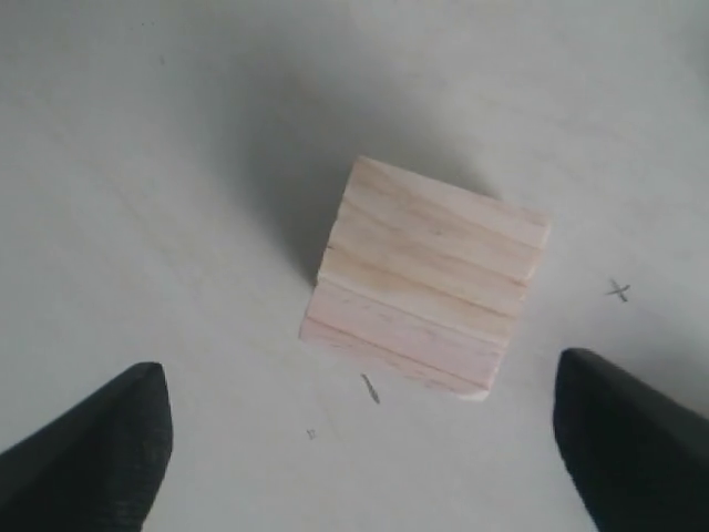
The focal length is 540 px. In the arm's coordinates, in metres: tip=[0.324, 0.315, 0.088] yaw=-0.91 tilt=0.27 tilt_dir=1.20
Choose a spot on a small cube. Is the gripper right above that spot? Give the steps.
Small cube: pixel (429, 261)
Spot straight below the gripper: (377, 335)
Gap right in the image ≈ 0.015 m
Gap up in the image ≈ 0.024 m
Image right, in the arm's axes = (cos(yaw), sin(yaw)) = (cos(-0.91), sin(-0.91)) = (0.614, -0.790)
Image up, in the arm's axes = (-sin(yaw), cos(yaw)) = (0.790, 0.614)
Move = gap right · image right + gap up · image up = 0.015 · (0.614, -0.790) + 0.024 · (0.790, 0.614) = (0.028, 0.003) m
Goal = tip + move = (0.324, 0.315) + (0.028, 0.003) = (0.352, 0.318) m
Length of the move = √(0.028² + 0.003²) = 0.028 m
Lined up (within 0.02 m)? 0.028 ≥ 0.02, so no
